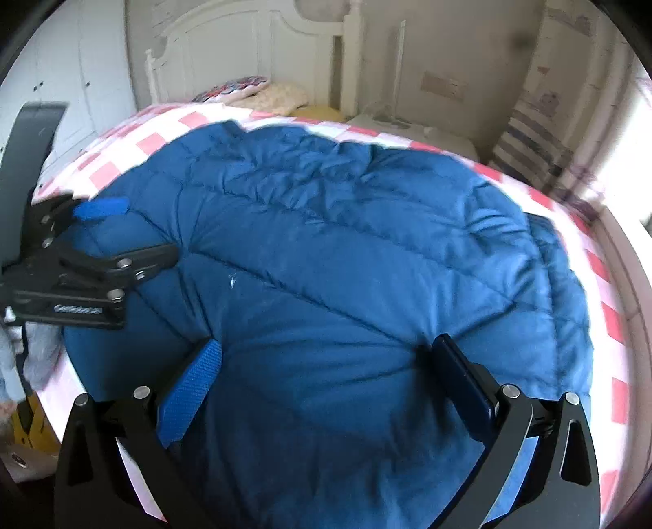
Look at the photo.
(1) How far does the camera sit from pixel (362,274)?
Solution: 12.3 centimetres
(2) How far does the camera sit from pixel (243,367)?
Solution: 10.4 centimetres
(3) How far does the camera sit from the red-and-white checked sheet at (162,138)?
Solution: 36.1 centimetres
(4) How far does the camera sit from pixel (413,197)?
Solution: 16.2 centimetres
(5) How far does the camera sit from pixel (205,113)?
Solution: 42.5 centimetres
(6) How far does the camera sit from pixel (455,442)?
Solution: 8.0 centimetres
